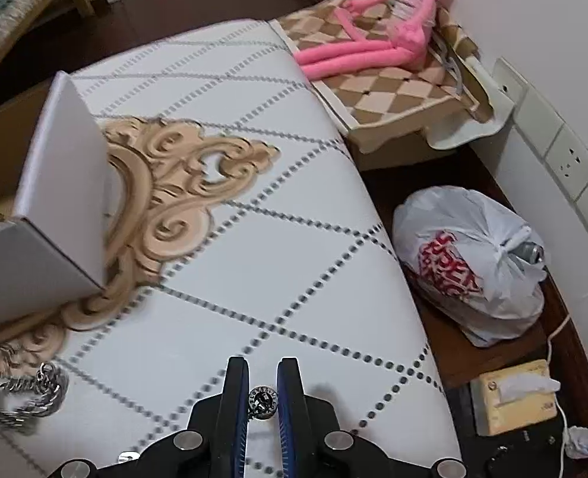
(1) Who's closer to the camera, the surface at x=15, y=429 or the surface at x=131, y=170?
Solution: The surface at x=15, y=429
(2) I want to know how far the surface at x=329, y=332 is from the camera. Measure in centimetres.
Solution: 15.3 centimetres
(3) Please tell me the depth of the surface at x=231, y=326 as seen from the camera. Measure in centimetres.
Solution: 15.7 centimetres
